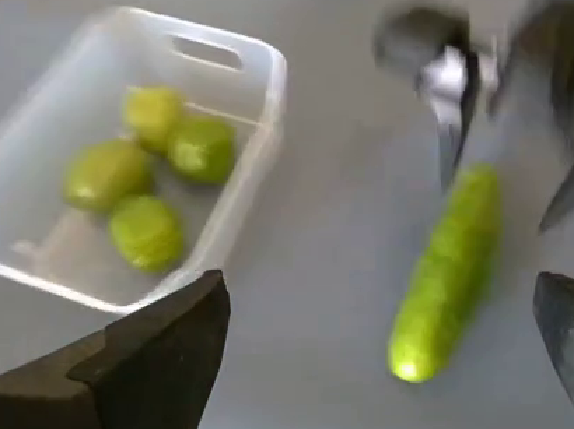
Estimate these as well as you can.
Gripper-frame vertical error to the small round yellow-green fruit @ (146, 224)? The gripper should go 49 millimeters down.
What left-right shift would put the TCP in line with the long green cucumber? It's 54 millimeters right.
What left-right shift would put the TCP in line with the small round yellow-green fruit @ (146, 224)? It's 136 millimeters left.
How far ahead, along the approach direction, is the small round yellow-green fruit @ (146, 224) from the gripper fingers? Approximately 169 millimeters.
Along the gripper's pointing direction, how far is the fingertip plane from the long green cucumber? That'd be 156 millimeters.
